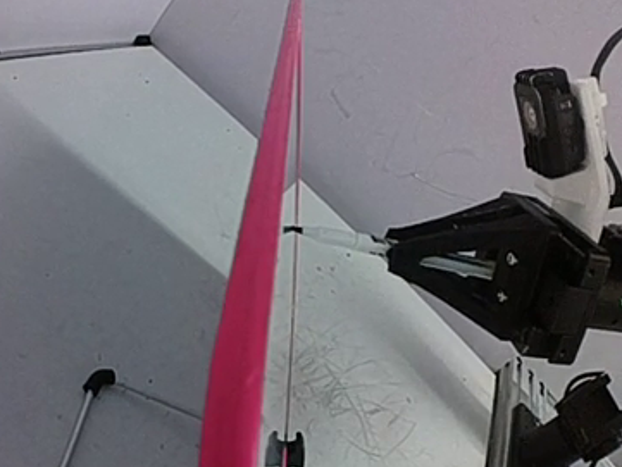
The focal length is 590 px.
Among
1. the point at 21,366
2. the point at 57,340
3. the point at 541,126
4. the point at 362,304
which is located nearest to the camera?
the point at 541,126

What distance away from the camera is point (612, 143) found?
70.7cm

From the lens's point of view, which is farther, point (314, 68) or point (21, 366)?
point (314, 68)

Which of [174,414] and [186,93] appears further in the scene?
[186,93]

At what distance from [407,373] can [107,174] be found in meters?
0.393

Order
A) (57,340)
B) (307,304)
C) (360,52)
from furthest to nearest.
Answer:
(360,52), (307,304), (57,340)

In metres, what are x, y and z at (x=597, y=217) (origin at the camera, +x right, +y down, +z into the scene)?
(0.149, -0.010, 0.282)

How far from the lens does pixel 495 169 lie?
2.530 feet

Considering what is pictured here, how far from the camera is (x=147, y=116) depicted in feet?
2.231

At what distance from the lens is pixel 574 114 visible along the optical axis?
10.67 inches

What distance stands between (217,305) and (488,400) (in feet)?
1.401

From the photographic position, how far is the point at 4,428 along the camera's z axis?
11.86 inches

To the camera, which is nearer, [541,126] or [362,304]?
[541,126]

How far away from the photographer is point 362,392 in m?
0.567

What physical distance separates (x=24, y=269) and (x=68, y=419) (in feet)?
0.411

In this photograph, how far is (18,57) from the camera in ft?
1.996

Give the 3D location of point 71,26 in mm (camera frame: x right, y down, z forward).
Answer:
(-303, -275, 687)

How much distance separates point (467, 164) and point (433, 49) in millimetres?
161

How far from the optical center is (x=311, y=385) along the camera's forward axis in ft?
1.713

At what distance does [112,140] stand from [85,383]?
0.312 m

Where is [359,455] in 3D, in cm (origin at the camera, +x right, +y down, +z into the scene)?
(4.6, 19.7, 49.8)

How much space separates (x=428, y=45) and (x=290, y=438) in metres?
0.540

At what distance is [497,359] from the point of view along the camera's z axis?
0.828 meters
